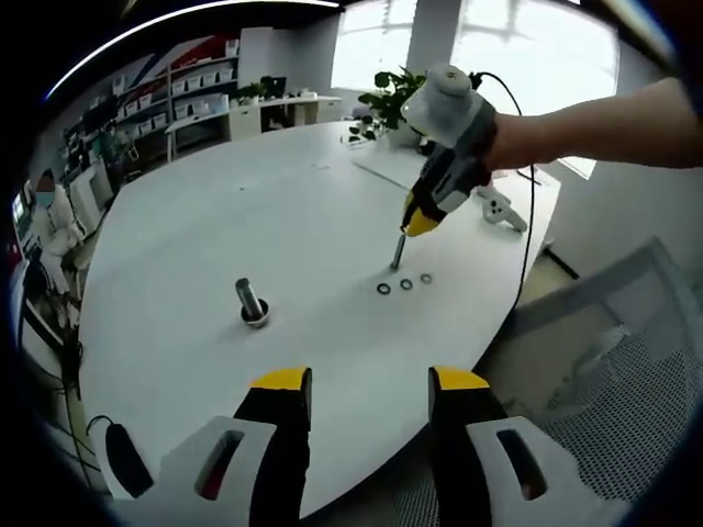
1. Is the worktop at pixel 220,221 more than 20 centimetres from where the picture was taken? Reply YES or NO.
YES
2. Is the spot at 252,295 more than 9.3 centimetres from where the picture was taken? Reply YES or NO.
YES
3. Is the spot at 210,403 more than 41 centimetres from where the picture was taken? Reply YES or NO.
NO
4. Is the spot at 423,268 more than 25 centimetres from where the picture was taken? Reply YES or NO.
YES
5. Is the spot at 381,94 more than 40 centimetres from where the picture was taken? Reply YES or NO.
YES
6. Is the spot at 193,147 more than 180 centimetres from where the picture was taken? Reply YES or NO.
YES
